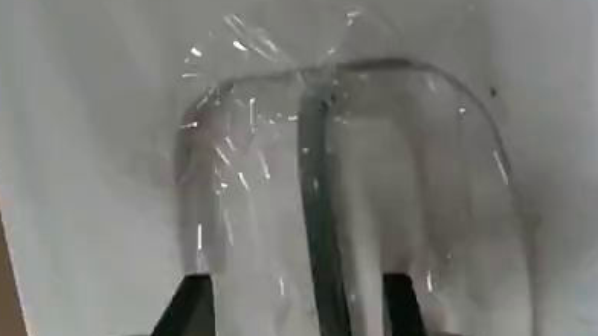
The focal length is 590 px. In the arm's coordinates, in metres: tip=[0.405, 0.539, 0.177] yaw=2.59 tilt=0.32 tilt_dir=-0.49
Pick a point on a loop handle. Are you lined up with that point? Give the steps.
Loop handle: pixel (328, 272)
Going straight down, the gripper lands at: (328, 262)
Error right in the image ~ 0.001 m
Error up in the image ~ -0.003 m
Image right, in the arm's axes = (cos(yaw), sin(yaw)) = (cos(2.59), sin(2.59)) = (-0.852, 0.524)
Image up, in the arm's axes = (-sin(yaw), cos(yaw)) = (-0.524, -0.852)
Move = error right * image right + error up * image up = 0.001 * (-0.852, 0.524) + (-0.003) * (-0.524, -0.852) = (0.001, 0.003) m
New position = tip + move = (0.405, 0.539) + (0.001, 0.003) = (0.406, 0.542) m
Length of the move = sqrt(0.001**2 + 0.003**2) = 0.003 m
Lined up (within 0.02 m)? 0.003 < 0.02, so yes
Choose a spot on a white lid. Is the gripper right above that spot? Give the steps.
White lid: pixel (104, 58)
Going straight down, the gripper lands at: (328, 262)
Error right in the image ~ -0.079 m
Error up in the image ~ 0.059 m
Image right, in the arm's axes = (cos(yaw), sin(yaw)) = (cos(2.59), sin(2.59)) = (-0.852, 0.524)
Image up, in the arm's axes = (-sin(yaw), cos(yaw)) = (-0.524, -0.852)
Move = error right * image right + error up * image up = -0.079 * (-0.852, 0.524) + 0.059 * (-0.524, -0.852) = (0.036, -0.092) m
New position = tip + move = (0.405, 0.539) + (0.036, -0.092) = (0.441, 0.447) m
Length of the move = sqrt(0.036**2 + (-0.092)**2) = 0.099 m
Lined up (within 0.02 m)? 0.099 >= 0.02, so no
